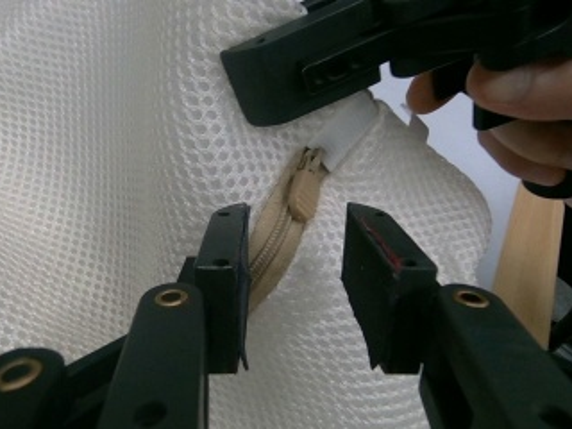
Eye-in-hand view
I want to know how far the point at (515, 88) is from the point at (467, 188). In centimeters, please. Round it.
5 centimeters
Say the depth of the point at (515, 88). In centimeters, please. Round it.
11 centimeters
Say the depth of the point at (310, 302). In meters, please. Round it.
0.14 meters
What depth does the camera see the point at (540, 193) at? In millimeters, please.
179 millimeters
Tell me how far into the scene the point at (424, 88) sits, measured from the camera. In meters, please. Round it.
0.16 meters
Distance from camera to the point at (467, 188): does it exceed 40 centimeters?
No
